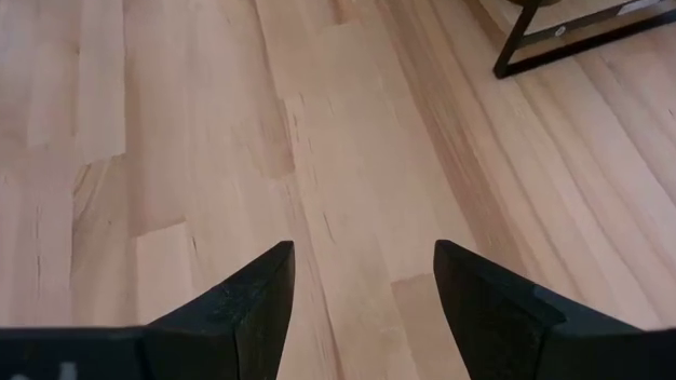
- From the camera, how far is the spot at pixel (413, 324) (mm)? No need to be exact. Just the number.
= 231
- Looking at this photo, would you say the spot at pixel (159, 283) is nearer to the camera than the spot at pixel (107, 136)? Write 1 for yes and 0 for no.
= 1
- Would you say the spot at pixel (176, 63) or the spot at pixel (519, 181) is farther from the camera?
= spot at pixel (176, 63)
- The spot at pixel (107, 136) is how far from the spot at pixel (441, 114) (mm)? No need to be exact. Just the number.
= 291
